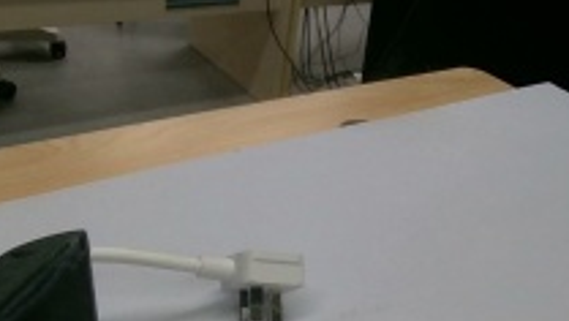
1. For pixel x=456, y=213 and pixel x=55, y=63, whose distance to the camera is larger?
Pixel x=55, y=63.
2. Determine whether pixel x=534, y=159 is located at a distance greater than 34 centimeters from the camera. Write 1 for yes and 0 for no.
1
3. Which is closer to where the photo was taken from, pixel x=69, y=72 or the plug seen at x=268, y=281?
The plug seen at x=268, y=281.
